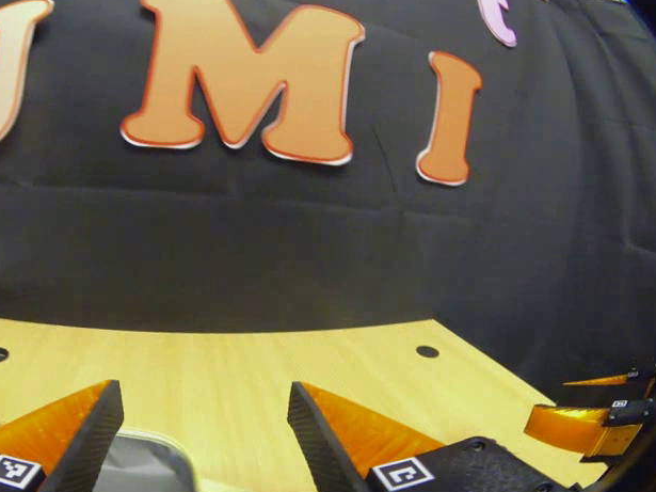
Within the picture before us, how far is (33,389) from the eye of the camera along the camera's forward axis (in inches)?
12.93

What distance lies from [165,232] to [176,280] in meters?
0.11

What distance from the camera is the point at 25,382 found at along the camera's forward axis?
332 mm

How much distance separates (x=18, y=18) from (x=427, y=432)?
97.7 cm

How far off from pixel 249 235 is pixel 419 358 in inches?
18.53

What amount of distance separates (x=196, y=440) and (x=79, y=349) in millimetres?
311

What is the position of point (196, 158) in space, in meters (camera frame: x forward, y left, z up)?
(0.484, 0.197, 0.157)

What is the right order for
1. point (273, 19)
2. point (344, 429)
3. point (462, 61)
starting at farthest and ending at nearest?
1. point (462, 61)
2. point (273, 19)
3. point (344, 429)

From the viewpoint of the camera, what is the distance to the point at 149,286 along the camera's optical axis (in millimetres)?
539

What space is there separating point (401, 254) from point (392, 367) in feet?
0.83

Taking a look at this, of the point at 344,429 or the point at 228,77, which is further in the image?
the point at 228,77

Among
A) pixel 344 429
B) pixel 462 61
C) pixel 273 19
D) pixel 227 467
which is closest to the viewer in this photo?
pixel 344 429

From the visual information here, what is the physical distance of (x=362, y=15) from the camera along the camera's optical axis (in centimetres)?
49.4

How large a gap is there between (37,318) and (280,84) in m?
0.67

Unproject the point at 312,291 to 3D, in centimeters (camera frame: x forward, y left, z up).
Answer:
(66.2, 2.9, -10.1)

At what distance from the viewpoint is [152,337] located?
581 millimetres

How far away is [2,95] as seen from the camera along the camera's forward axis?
296mm

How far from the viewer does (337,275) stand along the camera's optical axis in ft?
2.17

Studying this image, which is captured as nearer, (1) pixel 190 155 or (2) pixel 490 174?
(1) pixel 190 155

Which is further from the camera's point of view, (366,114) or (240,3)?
(366,114)

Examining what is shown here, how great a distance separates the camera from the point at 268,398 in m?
0.49

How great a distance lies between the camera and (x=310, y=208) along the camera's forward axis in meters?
0.60

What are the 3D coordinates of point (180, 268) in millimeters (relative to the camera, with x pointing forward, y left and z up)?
(548, 252, -45)
